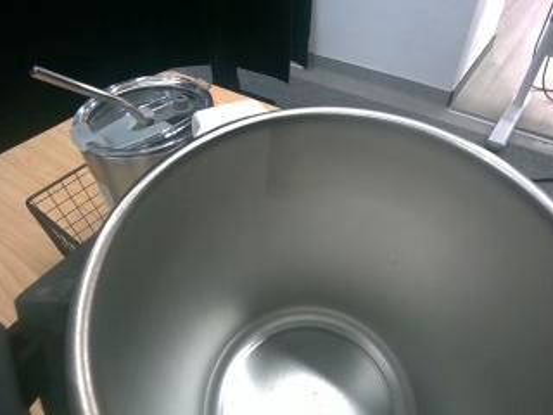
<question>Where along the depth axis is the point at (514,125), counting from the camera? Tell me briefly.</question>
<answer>I'd say 152 centimetres.</answer>
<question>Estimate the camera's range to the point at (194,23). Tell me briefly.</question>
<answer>It's 143 centimetres away.</answer>
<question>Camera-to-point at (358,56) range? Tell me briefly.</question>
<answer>The point at (358,56) sits about 182 centimetres away.</answer>
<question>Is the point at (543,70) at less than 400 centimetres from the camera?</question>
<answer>yep</answer>
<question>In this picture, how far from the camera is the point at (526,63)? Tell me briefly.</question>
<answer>195 centimetres from the camera.</answer>
